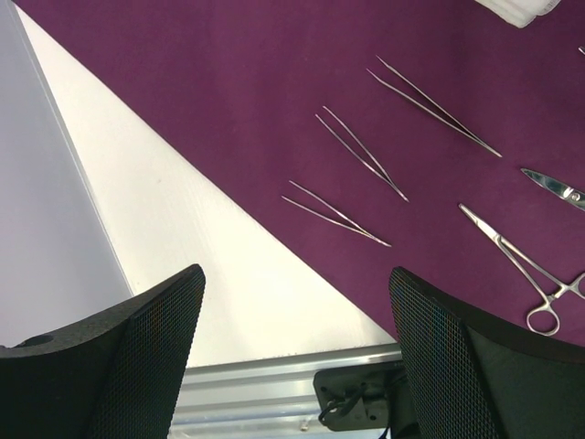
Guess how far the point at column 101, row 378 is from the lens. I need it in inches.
2.8 in
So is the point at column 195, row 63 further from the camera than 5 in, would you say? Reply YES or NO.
YES
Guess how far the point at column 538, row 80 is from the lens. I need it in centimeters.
25.0 cm
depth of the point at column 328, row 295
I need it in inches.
13.1 in
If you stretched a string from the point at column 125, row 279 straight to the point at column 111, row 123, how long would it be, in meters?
0.158 m
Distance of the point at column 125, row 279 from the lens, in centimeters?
36.9 cm
